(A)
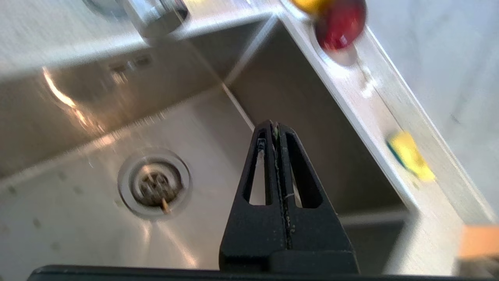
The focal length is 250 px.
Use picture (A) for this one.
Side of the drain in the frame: left.
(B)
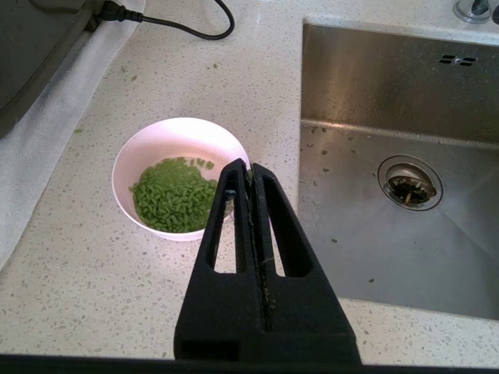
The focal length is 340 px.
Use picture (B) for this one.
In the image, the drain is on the right.
